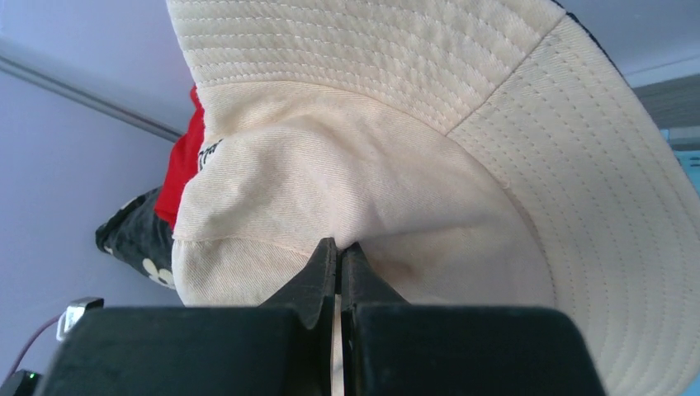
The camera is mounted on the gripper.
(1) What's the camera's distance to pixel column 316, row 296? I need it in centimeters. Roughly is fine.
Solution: Pixel column 316, row 296 is at a depth of 8 centimetres.
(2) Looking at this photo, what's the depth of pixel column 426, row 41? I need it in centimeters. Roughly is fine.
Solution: The camera depth at pixel column 426, row 41 is 13 centimetres.
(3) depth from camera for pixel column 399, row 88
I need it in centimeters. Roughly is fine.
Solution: In this image, the depth of pixel column 399, row 88 is roughly 14 centimetres.
